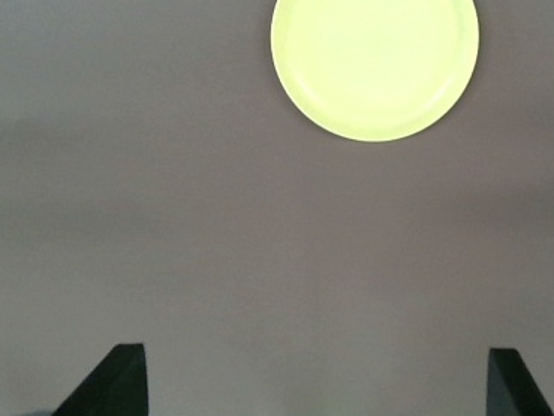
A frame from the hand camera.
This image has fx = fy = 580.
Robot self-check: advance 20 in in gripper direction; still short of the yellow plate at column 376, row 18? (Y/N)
N.
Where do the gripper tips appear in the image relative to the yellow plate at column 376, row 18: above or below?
Below.
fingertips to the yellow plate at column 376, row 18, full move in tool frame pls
Right 0.028 m, up 0.137 m and forward 0.374 m.
